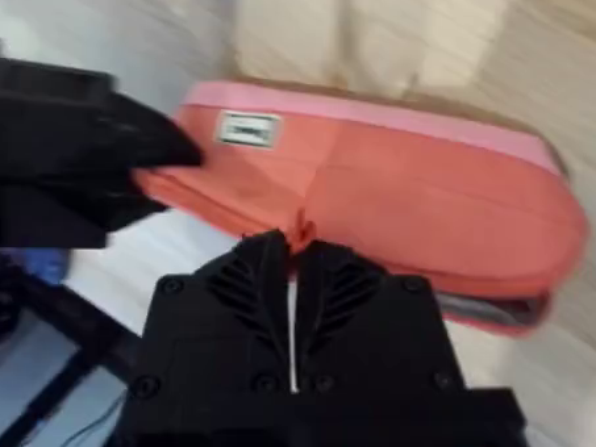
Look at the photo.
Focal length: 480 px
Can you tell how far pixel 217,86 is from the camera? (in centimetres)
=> approximately 28.5 centimetres
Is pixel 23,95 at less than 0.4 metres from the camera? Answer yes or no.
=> yes
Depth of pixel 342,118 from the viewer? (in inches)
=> approximately 10.0 inches
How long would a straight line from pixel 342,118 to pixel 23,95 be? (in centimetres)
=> approximately 14.9 centimetres
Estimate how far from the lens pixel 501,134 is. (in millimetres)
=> approximately 243 millimetres
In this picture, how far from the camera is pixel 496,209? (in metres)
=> approximately 0.219 metres
